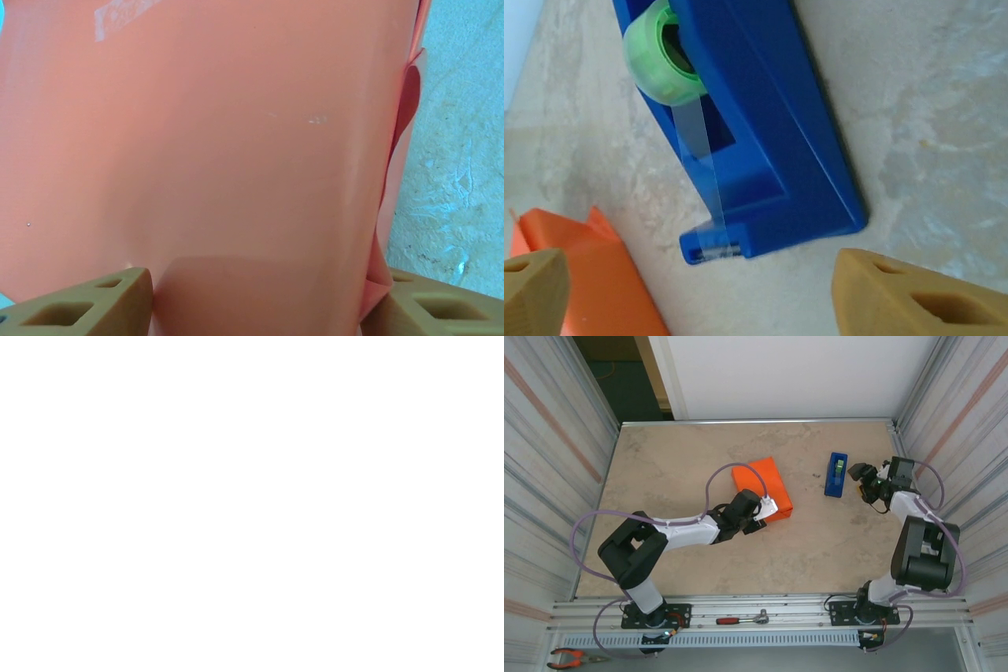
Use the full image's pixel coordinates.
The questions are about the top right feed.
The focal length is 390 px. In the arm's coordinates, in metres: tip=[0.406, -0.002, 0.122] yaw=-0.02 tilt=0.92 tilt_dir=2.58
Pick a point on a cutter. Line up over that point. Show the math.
Cutter: at (716, 242)
Going straight down, the gripper lands at: (892, 200)
Gap right in the picture ≈ -0.037 m
Gap up in the picture ≈ -0.012 m
Picture right, in the arm's axes = (cos(yaw), sin(yaw)) = (cos(-0.02), sin(-0.02)) = (1.000, -0.020)
Picture up, in the arm's axes = (-sin(yaw), cos(yaw)) = (0.020, 1.000)
Move = gap right · picture right + gap up · picture up = -0.037 · (1.000, -0.020) + (-0.012) · (0.020, 1.000) = (-0.037, -0.011) m
Goal = tip + move = (0.406, -0.002) + (-0.037, -0.011) = (0.369, -0.013) m
Length of the move = √((-0.037)² + (-0.011)²) = 0.039 m
Lined up already (within 0.02 m)? 0.039 ≥ 0.02, so no
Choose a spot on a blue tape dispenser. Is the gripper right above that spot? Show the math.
Blue tape dispenser: at (770, 118)
Going straight down, the gripper lands at: (892, 200)
Gap right in the picture ≈ -0.030 m
Gap up in the picture ≈ 0.034 m
Picture right, in the arm's axes = (cos(yaw), sin(yaw)) = (cos(-0.02), sin(-0.02)) = (1.000, -0.020)
Picture up, in the arm's axes = (-sin(yaw), cos(yaw)) = (0.020, 1.000)
Move = gap right · picture right + gap up · picture up = -0.030 · (1.000, -0.020) + 0.034 · (0.020, 1.000) = (-0.029, 0.035) m
Goal = tip + move = (0.406, -0.002) + (-0.029, 0.035) = (0.377, 0.033) m
Length of the move = √((-0.029)² + 0.035²) = 0.045 m
Lined up (within 0.02 m)? 0.045 ≥ 0.02, so no
